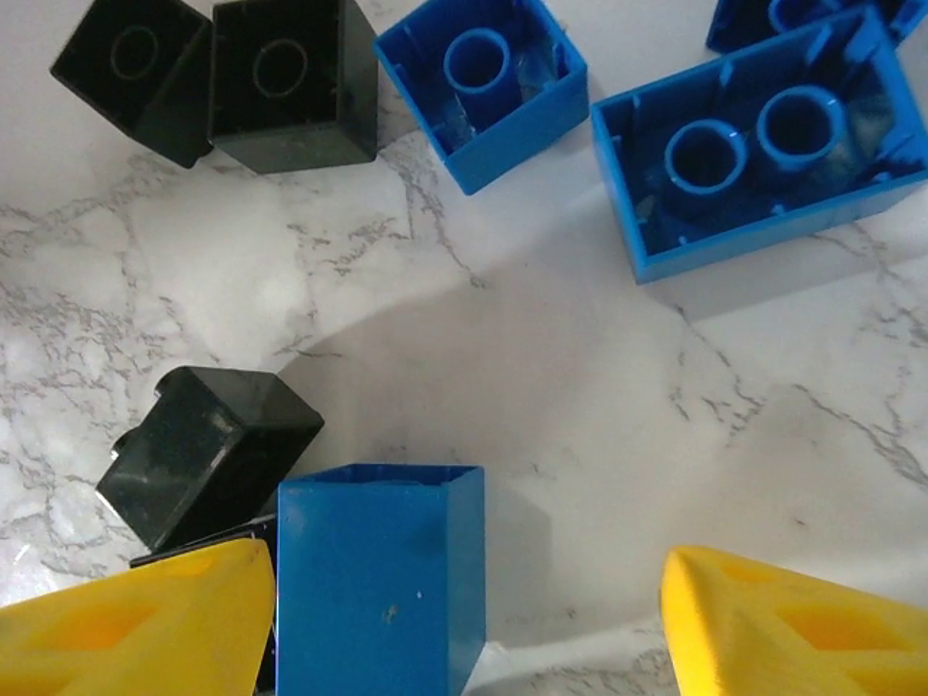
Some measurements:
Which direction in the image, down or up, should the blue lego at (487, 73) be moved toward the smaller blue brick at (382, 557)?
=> down
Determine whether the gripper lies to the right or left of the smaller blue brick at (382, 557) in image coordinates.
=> right
